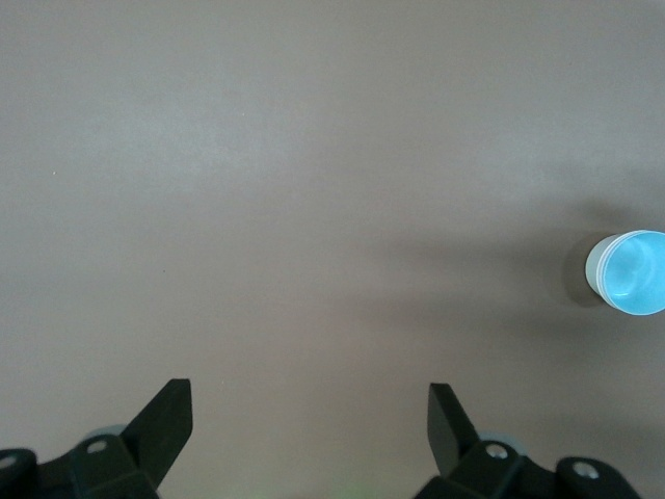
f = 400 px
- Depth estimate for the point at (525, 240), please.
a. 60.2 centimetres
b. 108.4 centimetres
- a
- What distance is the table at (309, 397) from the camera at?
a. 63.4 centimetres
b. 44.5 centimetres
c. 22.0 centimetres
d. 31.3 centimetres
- a
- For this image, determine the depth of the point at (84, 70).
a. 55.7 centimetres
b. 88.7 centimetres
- a
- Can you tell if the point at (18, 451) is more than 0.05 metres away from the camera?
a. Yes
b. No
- a
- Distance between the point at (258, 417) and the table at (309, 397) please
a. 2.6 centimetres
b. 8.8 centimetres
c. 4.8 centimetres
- b
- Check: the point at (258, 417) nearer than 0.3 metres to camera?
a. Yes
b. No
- b
